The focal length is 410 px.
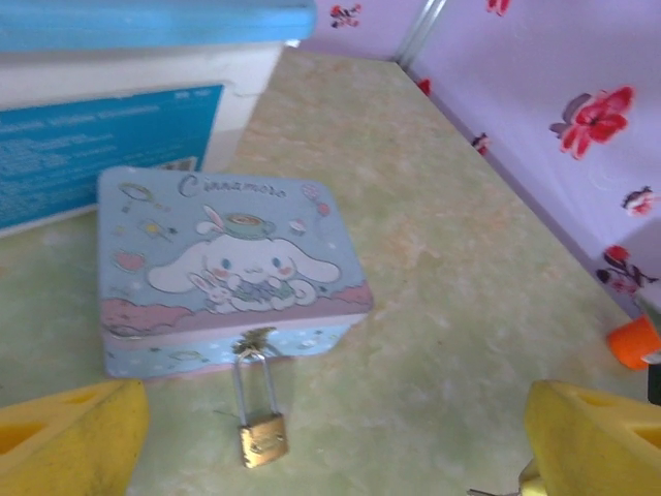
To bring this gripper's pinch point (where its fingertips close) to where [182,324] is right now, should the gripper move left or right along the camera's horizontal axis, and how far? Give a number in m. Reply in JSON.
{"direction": "left", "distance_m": 0.084}

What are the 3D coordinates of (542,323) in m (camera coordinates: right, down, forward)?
(0.252, 0.090, 0.478)

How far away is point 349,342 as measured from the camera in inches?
13.98

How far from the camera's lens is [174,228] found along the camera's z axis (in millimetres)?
263

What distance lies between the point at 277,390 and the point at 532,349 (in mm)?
296

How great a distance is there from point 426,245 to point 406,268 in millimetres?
55

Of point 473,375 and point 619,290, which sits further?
point 619,290

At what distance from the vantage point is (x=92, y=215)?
330 mm

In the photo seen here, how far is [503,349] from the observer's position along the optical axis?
16.70 inches

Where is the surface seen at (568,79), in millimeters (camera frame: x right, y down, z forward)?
(374, -265, 631)

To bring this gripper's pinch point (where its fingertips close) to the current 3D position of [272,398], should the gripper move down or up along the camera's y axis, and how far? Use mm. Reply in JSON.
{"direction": "down", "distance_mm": 79}

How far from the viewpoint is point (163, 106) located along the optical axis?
0.287 metres

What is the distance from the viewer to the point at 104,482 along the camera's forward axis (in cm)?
7.9

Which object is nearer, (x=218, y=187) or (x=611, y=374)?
(x=218, y=187)

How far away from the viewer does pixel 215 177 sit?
30.4 centimetres

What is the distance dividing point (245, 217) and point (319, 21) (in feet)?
1.696

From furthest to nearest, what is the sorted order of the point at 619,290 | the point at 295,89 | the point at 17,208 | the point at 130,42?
the point at 619,290, the point at 295,89, the point at 17,208, the point at 130,42

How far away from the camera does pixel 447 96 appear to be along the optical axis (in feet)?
2.607

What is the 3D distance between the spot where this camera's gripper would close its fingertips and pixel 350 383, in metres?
0.249

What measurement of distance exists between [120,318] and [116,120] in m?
0.137

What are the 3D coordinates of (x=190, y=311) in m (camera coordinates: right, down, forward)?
(-0.081, 0.037, 0.233)

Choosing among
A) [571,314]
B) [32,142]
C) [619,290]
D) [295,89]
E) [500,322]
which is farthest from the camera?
[619,290]

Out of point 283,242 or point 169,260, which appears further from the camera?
point 283,242

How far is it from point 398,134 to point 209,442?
0.501 meters

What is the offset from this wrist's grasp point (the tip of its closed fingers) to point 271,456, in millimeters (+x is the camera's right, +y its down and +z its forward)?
(-40, 105, 166)

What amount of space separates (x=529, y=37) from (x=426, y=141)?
0.813ft

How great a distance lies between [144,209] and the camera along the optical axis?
0.861 ft
